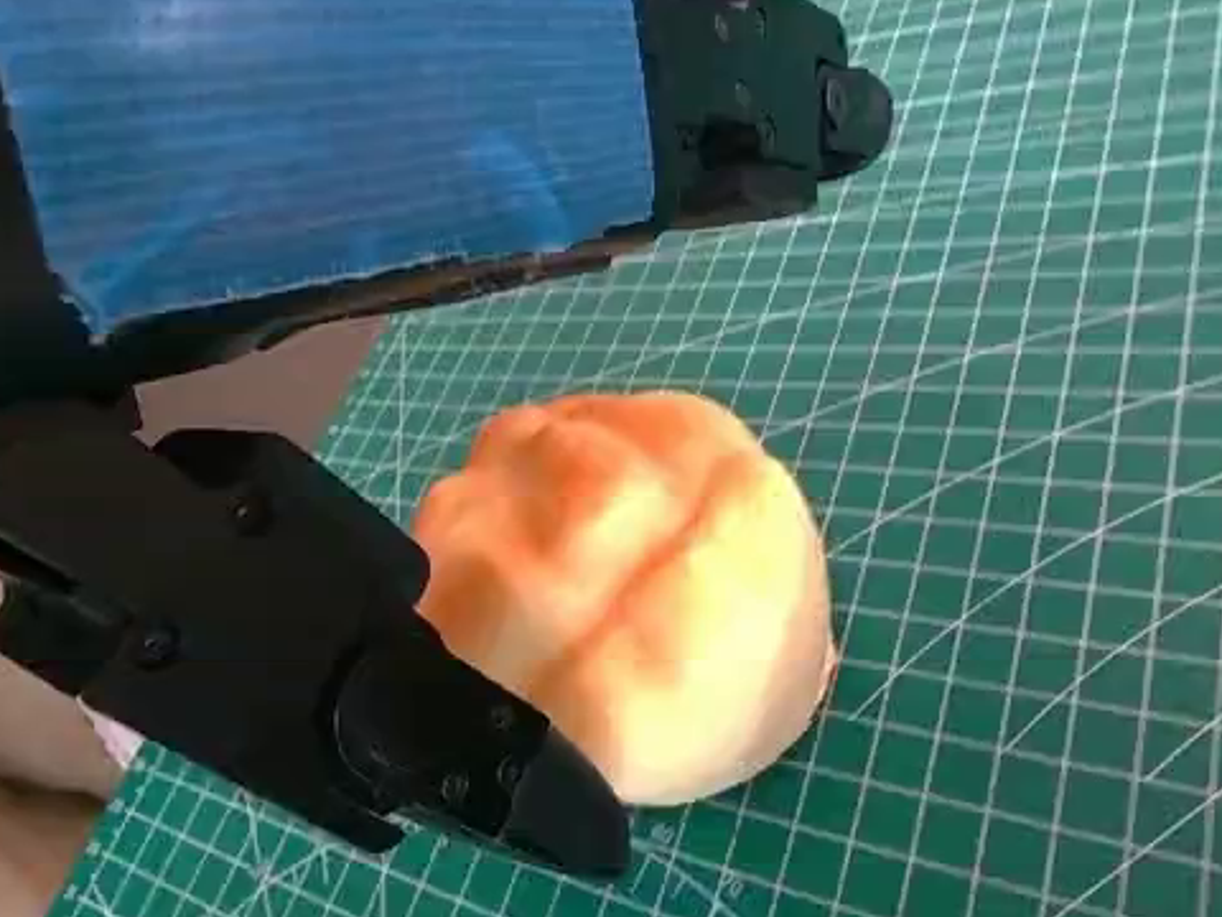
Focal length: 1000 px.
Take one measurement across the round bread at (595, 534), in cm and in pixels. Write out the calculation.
True size ≈ 7.5 cm
Opposite edges: (479, 433), (809, 722)
Apparent size = sqrt((809 - 479)^2 + (722 - 433)^2) = 439 px
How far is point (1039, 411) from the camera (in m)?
0.183
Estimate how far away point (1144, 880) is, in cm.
13.5
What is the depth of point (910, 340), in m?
0.206
